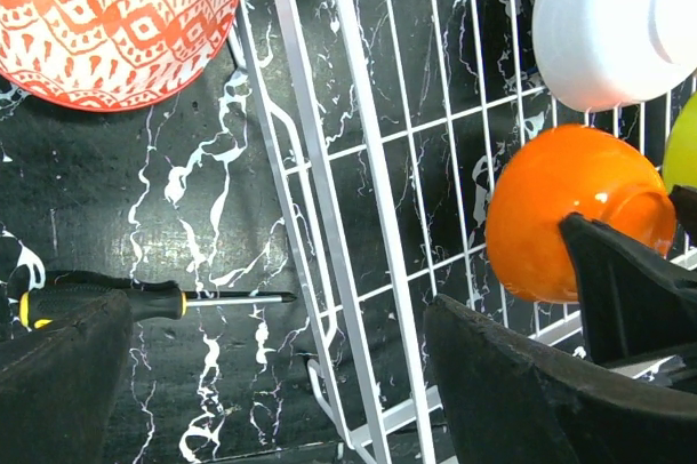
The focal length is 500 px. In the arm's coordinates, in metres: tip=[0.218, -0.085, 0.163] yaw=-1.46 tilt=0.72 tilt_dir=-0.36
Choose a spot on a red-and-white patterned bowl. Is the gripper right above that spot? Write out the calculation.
Red-and-white patterned bowl: at (99, 32)
Spot straight below the gripper: (183, 214)
Error right in the image ≈ -0.038 m
Error up in the image ≈ 0.094 m
Image right, in the arm's axes = (cos(yaw), sin(yaw)) = (cos(-1.46), sin(-1.46)) = (0.111, -0.994)
Image up, in the arm's axes = (-sin(yaw), cos(yaw)) = (0.994, 0.111)
Move = error right × image right + error up × image up = -0.038 × (0.111, -0.994) + 0.094 × (0.994, 0.111) = (0.089, 0.048) m
Target = tip + move = (0.218, -0.085) + (0.089, 0.048) = (0.307, -0.037) m
Length of the move = √(0.089² + 0.048²) = 0.101 m
Lined up (within 0.02 m)? 0.101 ≥ 0.02, so no
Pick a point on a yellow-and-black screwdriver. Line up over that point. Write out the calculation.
Yellow-and-black screwdriver: at (160, 301)
Spot straight below the gripper: (183, 214)
Error right in the image ≈ -0.018 m
Error up in the image ≈ -0.045 m
Image right, in the arm's axes = (cos(yaw), sin(yaw)) = (cos(-1.46), sin(-1.46)) = (0.111, -0.994)
Image up, in the arm's axes = (-sin(yaw), cos(yaw)) = (0.994, 0.111)
Move = error right × image right + error up × image up = -0.018 × (0.111, -0.994) + (-0.045) × (0.994, 0.111) = (-0.047, 0.013) m
Target = tip + move = (0.218, -0.085) + (-0.047, 0.013) = (0.171, -0.072) m
Length of the move = √((-0.047)² + 0.013²) = 0.049 m
Lined up before the move (within 0.02 m)? 0.049 ≥ 0.02, so no
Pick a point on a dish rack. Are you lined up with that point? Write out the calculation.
Dish rack: at (328, 305)
Spot straight below the gripper: (183, 214)
Error right in the image ≈ 0.093 m
Error up in the image ≈ -0.069 m
Image right, in the arm's axes = (cos(yaw), sin(yaw)) = (cos(-1.46), sin(-1.46)) = (0.111, -0.994)
Image up, in the arm's axes = (-sin(yaw), cos(yaw)) = (0.994, 0.111)
Move = error right × image right + error up × image up = 0.093 × (0.111, -0.994) + (-0.069) × (0.994, 0.111) = (-0.058, -0.100) m
Target = tip + move = (0.218, -0.085) + (-0.058, -0.100) = (0.160, -0.185) m
Length of the move = √((-0.058)² + (-0.100)²) = 0.116 m
Lined up (within 0.02 m)? 0.116 ≥ 0.02, so no
